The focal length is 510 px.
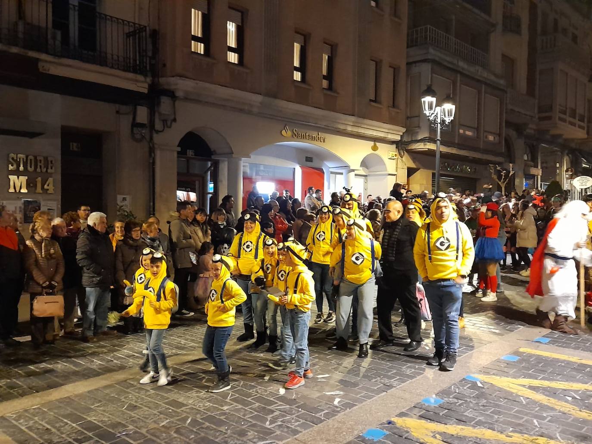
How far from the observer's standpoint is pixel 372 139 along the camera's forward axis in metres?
20.7

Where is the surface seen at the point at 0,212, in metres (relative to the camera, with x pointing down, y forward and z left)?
(-0.14, 7.41, 4.32)

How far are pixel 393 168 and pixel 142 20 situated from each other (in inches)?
475

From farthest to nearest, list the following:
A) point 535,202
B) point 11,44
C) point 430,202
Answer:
point 535,202, point 430,202, point 11,44

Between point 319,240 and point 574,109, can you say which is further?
point 574,109

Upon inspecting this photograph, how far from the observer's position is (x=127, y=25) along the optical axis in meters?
12.8

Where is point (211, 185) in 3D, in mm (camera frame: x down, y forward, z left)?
(-1154, 16016, 2668)

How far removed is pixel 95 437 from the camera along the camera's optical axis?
4.40 metres

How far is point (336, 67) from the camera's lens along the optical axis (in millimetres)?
18594

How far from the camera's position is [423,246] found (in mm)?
6457

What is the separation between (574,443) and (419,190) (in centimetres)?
1964

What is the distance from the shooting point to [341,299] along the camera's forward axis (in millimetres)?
6918

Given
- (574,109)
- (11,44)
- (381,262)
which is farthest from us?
(574,109)

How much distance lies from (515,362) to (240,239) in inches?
161

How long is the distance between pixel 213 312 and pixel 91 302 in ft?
9.51

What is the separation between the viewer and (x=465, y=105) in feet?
77.4

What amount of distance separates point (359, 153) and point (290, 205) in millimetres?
6922

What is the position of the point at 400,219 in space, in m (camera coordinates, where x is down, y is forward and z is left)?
(-0.04, 7.27, -1.49)

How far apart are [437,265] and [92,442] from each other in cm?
419

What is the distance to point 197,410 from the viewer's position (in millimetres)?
4957

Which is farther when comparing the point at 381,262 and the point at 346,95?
the point at 346,95

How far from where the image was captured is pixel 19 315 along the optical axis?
8664 mm
